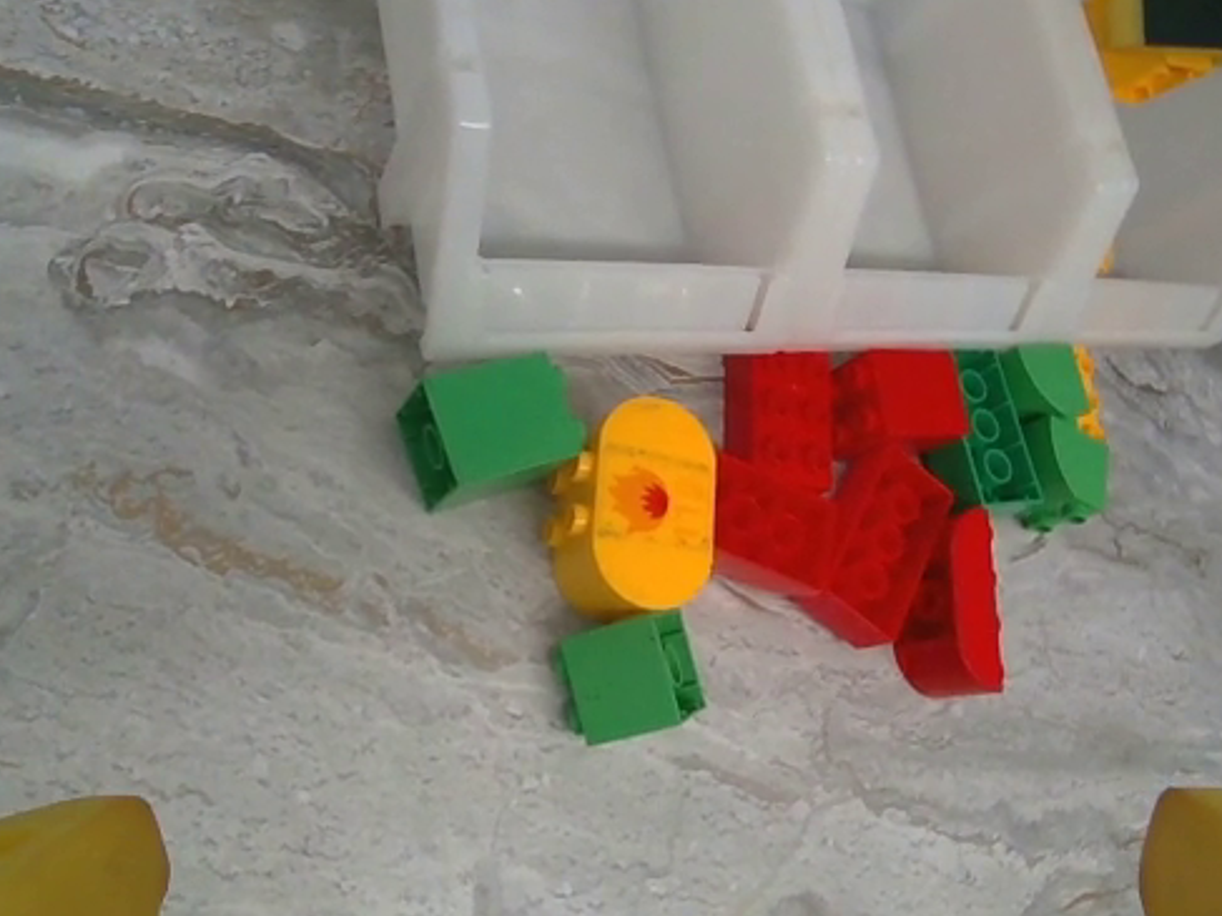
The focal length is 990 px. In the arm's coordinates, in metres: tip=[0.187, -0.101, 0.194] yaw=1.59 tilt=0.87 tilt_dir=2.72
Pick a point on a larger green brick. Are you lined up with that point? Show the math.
Larger green brick: pixel (488, 425)
Where the gripper would land if lowered straight down: (326, 820)
Offset right in the image ≈ 0.028 m
Offset up in the image ≈ 0.102 m
Image right, in the arm's axes = (cos(yaw), sin(yaw)) = (cos(1.59), sin(1.59)) = (-0.019, 1.000)
Image up, in the arm's axes = (-sin(yaw), cos(yaw)) = (-1.000, -0.019)
Move = offset right × image right + offset up × image up = 0.028 × (-0.019, 1.000) + 0.102 × (-1.000, -0.019) = (-0.103, 0.026) m
New position = tip + move = (0.187, -0.101) + (-0.103, 0.026) = (0.084, -0.075) m
Distance to move = √((-0.103)² + 0.026²) = 0.106 m
Lined up (within 0.02 m)? 0.106 ≥ 0.02, so no
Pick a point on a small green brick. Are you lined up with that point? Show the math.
Small green brick: pixel (628, 678)
Where the gripper would land if lowered straight down: (326, 820)
Offset right in the image ≈ 0.075 m
Offset up in the image ≈ 0.038 m
Image right, in the arm's axes = (cos(yaw), sin(yaw)) = (cos(1.59), sin(1.59)) = (-0.019, 1.000)
Image up, in the arm's axes = (-sin(yaw), cos(yaw)) = (-1.000, -0.019)
Move = offset right × image right + offset up × image up = 0.075 × (-0.019, 1.000) + 0.038 × (-1.000, -0.019) = (-0.039, 0.074) m
New position = tip + move = (0.187, -0.101) + (-0.039, 0.074) = (0.148, -0.027) m
Distance to move = √((-0.039)² + 0.074²) = 0.084 m
Lined up (within 0.02 m)? 0.084 ≥ 0.02, so no
